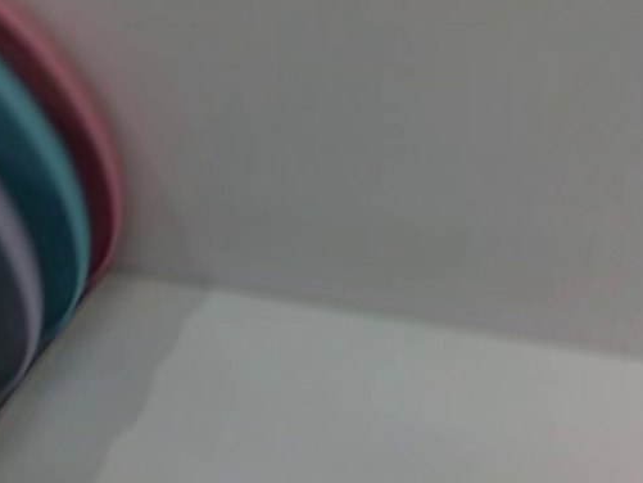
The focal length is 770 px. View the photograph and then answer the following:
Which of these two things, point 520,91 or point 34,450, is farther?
point 34,450

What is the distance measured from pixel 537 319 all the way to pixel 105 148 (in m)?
0.21

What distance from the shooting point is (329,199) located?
0.34m

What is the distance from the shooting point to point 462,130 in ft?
0.97

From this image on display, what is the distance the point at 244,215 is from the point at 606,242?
0.16 metres

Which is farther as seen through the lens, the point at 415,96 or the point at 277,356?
the point at 277,356

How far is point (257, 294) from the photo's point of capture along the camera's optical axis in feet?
1.31

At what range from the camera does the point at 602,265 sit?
1.072 feet

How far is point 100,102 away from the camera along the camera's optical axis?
335 mm

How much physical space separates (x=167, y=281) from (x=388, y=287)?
122mm

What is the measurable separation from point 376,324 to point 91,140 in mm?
160

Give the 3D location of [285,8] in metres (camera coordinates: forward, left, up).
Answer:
(0.277, 0.013, 0.083)

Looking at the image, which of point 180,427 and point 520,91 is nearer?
point 520,91

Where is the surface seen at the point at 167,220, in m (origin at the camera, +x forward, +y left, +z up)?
(0.379, 0.075, 0.010)

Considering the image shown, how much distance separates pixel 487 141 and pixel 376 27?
0.07m

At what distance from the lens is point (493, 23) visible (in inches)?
10.10

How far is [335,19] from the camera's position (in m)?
0.27

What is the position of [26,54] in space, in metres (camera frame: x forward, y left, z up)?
(0.315, 0.119, 0.076)

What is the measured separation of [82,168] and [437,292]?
0.17m

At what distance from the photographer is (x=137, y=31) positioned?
303 millimetres

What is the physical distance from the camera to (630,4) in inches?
9.43
